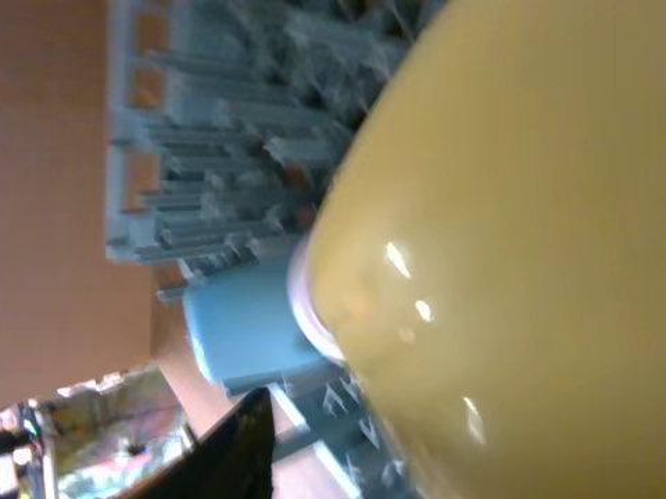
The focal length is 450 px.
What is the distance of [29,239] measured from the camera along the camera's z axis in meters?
0.52

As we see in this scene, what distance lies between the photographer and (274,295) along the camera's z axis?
259mm

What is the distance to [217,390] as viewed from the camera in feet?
1.79

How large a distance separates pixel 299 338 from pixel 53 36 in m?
0.40

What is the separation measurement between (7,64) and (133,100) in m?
0.17

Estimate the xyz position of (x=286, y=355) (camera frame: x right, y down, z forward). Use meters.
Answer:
(-0.026, 0.060, 0.258)

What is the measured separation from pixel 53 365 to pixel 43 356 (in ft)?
0.07

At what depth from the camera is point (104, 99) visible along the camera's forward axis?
49.9 cm

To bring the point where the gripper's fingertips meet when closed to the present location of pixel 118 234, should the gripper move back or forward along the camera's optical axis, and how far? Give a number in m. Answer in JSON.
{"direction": "forward", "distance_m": 0.319}

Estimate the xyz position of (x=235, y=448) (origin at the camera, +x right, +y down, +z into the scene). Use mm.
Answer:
(-15, 30, 69)

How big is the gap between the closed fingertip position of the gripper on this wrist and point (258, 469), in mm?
28

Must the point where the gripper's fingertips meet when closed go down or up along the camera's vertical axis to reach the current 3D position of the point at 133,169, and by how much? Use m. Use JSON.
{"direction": "up", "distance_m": 0.101}

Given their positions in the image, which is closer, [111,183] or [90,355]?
[111,183]

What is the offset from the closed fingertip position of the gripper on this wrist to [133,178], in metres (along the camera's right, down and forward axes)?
(-0.175, -0.094, 0.302)

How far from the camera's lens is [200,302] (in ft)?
0.86

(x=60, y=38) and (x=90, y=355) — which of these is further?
(x=90, y=355)

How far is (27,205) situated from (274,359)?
39.8 centimetres

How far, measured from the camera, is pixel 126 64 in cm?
35.1

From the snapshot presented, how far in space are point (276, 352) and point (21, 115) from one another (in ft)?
1.28

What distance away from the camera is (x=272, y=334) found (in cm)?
25.4

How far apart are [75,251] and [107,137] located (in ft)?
0.47

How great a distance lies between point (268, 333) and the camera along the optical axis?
254 millimetres

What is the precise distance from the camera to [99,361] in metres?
0.66

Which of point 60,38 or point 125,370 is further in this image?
point 125,370

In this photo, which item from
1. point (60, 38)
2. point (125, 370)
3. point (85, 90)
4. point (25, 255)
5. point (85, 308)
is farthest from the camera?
point (125, 370)

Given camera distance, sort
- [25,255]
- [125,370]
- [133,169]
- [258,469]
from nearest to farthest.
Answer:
[258,469]
[133,169]
[25,255]
[125,370]

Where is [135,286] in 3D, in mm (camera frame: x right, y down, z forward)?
(-265, 50, 634)
